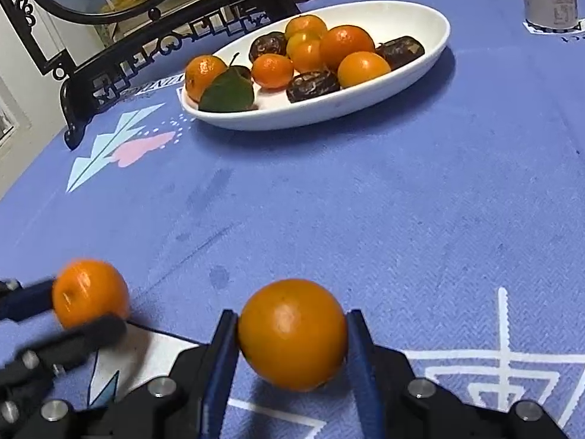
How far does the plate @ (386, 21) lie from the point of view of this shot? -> 33.8 cm
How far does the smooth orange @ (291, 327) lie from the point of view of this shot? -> 10.4 cm
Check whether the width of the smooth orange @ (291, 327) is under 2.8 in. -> yes
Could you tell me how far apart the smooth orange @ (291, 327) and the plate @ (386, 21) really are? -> 35.6 cm
